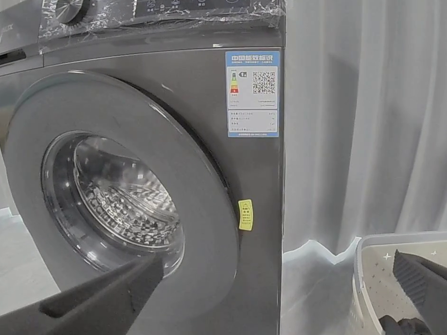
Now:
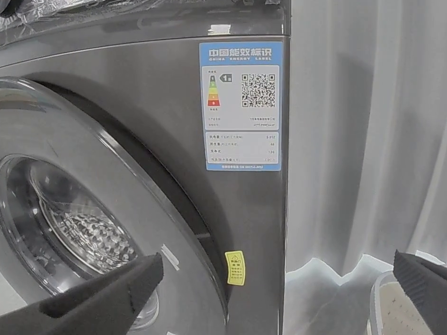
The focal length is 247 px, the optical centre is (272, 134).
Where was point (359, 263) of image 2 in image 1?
[351, 245]
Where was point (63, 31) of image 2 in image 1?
[123, 39]
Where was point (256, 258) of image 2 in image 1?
[260, 206]
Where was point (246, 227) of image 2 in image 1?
[253, 183]
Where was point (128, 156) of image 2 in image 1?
[177, 126]
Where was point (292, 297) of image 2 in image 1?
[291, 273]
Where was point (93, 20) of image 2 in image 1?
[148, 32]
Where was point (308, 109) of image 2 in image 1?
[303, 104]
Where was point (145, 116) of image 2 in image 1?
[185, 100]
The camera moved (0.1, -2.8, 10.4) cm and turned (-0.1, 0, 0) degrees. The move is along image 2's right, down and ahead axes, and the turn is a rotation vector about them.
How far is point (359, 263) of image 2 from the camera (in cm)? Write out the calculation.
In image 1: (351, 245)
Lens distortion: too large to triangulate
Depth ≈ 82.2 cm
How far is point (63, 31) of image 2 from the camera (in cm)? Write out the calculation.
In image 1: (123, 39)
Lens distortion: too large to triangulate
Depth ≈ 17.9 cm
